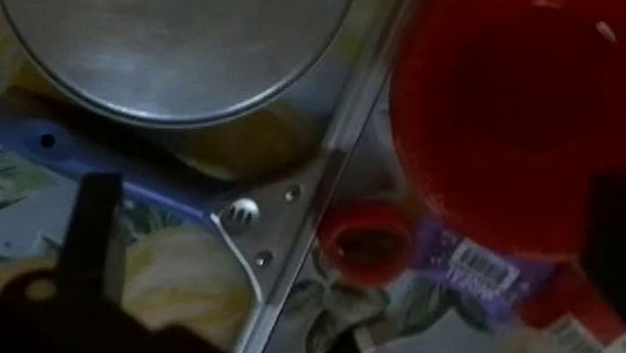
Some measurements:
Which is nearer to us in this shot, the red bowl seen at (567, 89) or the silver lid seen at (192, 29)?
the silver lid
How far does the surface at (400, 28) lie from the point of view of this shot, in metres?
0.413 metres
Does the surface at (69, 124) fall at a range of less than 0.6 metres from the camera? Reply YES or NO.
YES
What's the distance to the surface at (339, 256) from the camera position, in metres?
0.433 metres
